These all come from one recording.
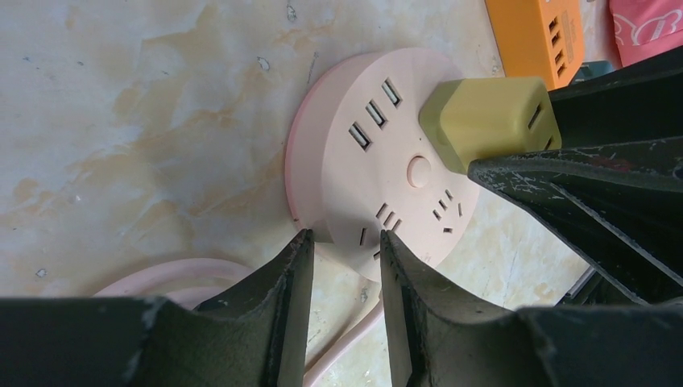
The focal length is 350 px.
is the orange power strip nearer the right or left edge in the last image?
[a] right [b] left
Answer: a
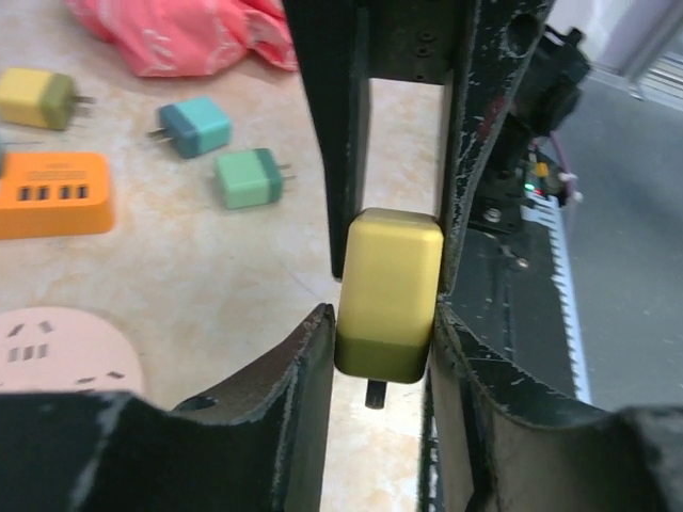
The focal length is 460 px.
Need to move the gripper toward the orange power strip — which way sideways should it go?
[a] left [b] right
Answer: a
